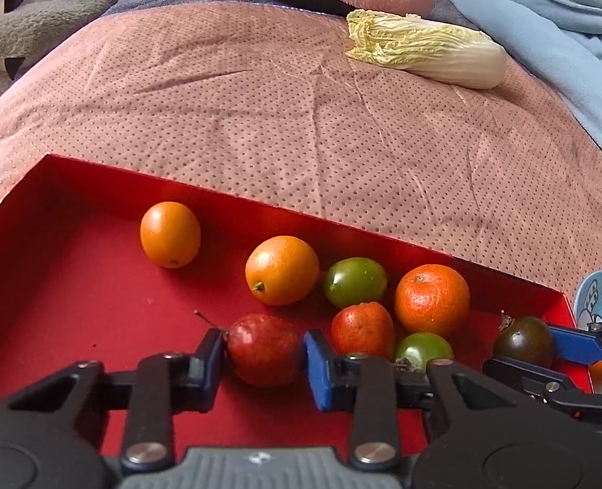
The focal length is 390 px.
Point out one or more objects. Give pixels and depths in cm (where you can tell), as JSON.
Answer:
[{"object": "light blue blanket", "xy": [571, 27]}, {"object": "pink dotted bedspread", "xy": [255, 105], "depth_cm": 30.9}, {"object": "stem", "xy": [209, 322]}, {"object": "napa cabbage", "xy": [429, 50], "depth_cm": 40.0}, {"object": "grey plush", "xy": [19, 27], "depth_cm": 50.3}, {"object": "dark brown-green fruit", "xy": [524, 339], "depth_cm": 18.0}]

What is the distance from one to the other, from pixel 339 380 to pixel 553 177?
0.369m

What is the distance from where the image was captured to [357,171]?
0.280m

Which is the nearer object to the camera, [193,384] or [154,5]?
[193,384]

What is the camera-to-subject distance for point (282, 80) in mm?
338

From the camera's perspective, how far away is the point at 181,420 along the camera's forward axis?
0.144m

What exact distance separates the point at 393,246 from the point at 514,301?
3.74 inches

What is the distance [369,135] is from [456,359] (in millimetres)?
195

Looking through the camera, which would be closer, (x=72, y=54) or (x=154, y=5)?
(x=72, y=54)

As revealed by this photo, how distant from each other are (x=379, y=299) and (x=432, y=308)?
27 mm

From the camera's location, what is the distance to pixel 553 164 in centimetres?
36.7

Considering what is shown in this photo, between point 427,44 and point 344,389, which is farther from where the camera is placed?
point 427,44

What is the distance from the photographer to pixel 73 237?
0.601 ft

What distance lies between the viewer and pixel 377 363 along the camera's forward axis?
4.01 inches

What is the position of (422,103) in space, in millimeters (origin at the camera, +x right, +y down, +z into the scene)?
(130, -145, 377)

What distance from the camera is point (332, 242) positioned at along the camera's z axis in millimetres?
201

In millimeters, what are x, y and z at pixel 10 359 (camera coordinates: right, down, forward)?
(-127, 52, 132)

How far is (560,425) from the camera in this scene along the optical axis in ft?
0.193
